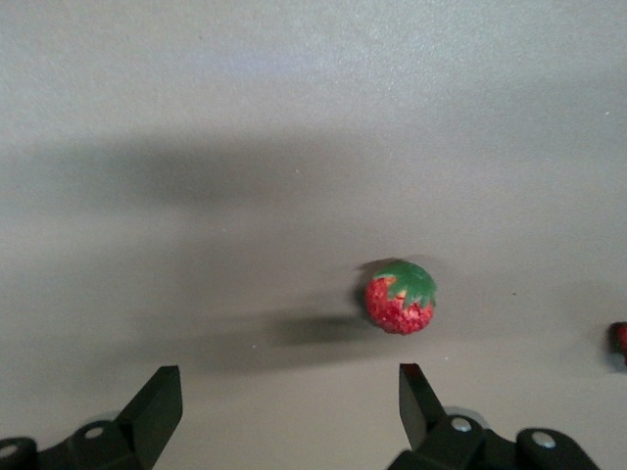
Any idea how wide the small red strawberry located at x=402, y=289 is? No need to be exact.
30 millimeters.
